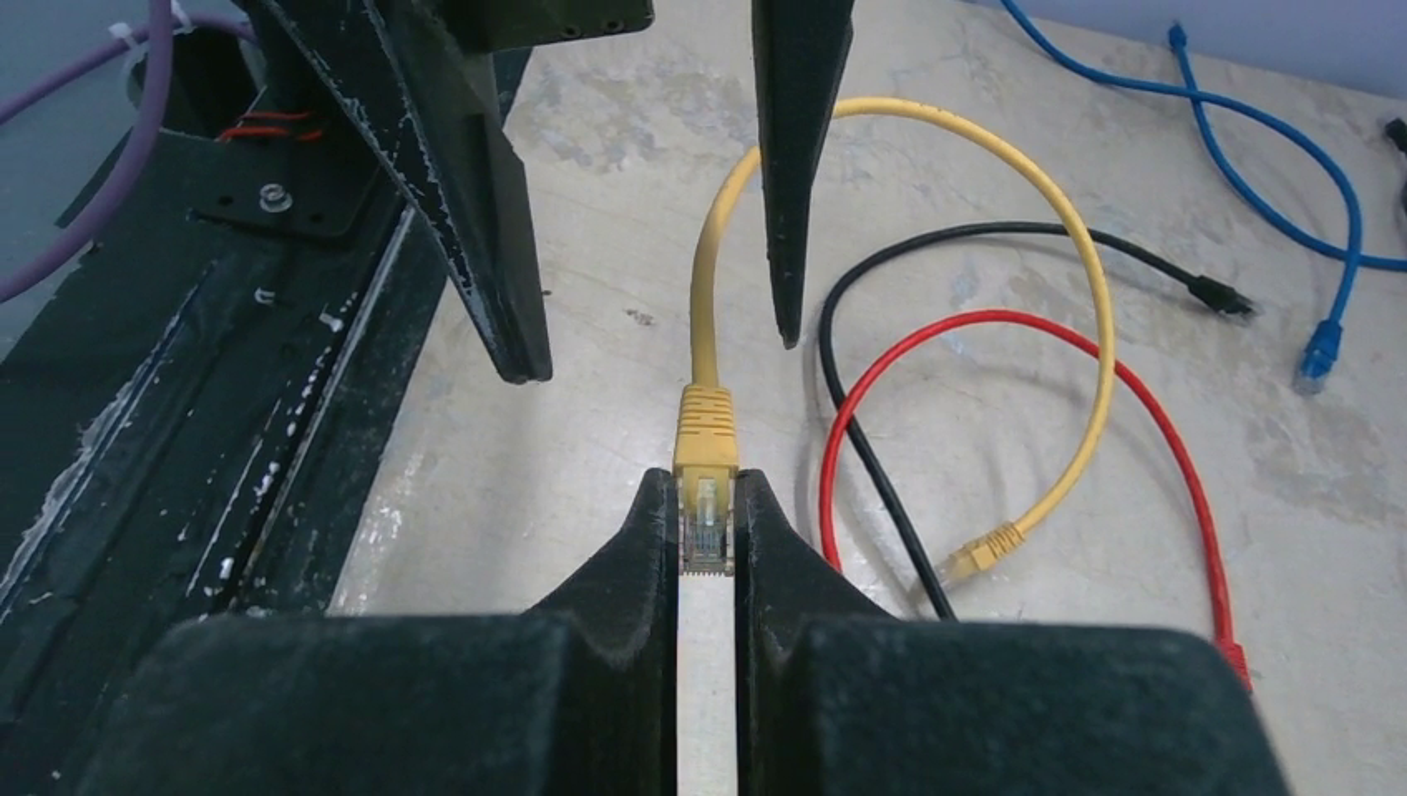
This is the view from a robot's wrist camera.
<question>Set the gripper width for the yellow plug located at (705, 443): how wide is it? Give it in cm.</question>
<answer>1.1cm</answer>
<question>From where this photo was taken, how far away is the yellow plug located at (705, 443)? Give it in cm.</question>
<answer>14.6cm</answer>
